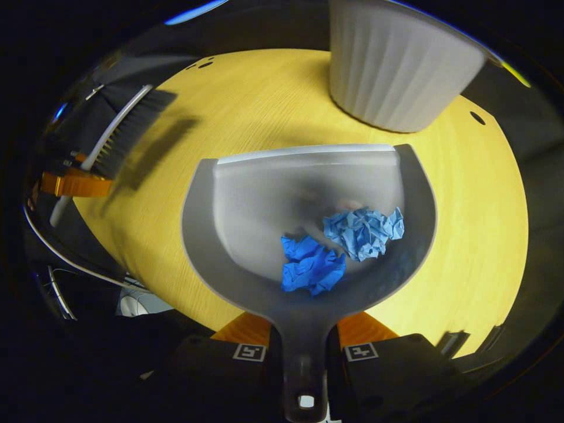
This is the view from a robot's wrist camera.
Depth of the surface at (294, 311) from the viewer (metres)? 0.109m
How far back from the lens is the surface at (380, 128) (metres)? 0.213m
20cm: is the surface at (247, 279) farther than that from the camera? no
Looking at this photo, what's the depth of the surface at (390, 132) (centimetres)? 20.9cm
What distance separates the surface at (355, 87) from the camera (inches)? 6.4in
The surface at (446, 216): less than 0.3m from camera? yes
